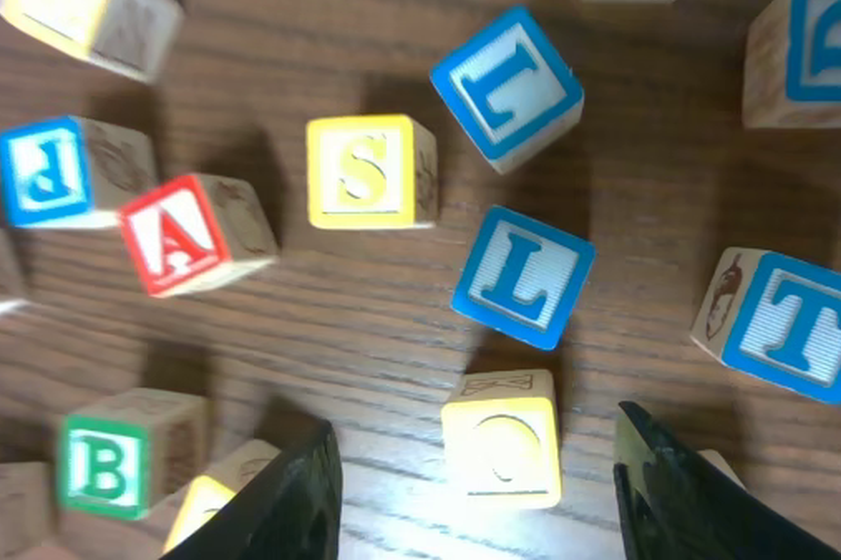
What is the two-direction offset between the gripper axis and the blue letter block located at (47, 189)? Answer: Left: 12.8 centimeters; up: 2.2 centimeters.
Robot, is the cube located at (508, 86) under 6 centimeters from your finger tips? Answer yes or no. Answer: No.
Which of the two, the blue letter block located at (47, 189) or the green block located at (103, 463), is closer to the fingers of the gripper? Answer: The green block.
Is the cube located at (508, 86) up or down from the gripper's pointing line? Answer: Up.
